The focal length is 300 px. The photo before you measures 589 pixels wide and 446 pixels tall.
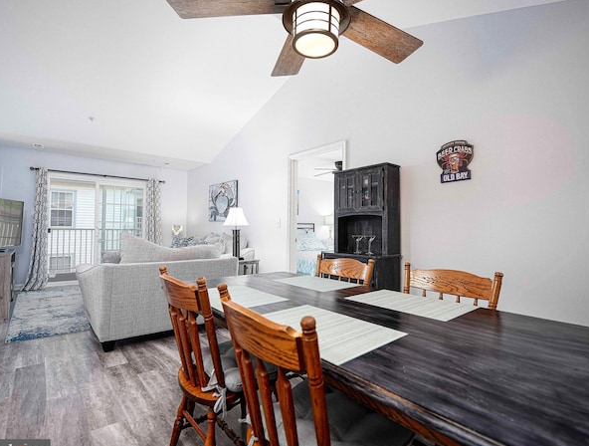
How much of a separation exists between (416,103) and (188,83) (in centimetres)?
304

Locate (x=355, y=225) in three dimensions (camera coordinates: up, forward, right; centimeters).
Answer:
(-3, 349, 70)

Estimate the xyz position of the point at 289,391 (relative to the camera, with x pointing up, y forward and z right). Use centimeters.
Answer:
(-41, 73, -1)

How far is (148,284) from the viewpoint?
268cm

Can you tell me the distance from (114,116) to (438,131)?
451cm

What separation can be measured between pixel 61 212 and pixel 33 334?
12.4 ft

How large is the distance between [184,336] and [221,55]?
370 cm

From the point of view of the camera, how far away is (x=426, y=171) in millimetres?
2900

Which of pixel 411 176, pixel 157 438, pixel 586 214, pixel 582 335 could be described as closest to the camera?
pixel 582 335

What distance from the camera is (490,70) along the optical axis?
251cm

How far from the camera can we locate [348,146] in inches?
142

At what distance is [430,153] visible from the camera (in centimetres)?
288

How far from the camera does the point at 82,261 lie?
6259mm

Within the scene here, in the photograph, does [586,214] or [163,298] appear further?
[163,298]

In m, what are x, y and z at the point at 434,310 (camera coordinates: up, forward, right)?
(-0.38, 1.33, 0.61)

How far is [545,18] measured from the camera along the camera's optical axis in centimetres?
224

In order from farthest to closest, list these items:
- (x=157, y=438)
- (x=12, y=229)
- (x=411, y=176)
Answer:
(x=12, y=229) → (x=411, y=176) → (x=157, y=438)

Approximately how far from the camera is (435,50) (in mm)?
2839

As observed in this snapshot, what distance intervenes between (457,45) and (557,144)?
1.21m

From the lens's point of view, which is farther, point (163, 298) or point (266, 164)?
point (266, 164)

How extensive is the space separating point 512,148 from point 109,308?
11.4 feet

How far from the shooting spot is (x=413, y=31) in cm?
297
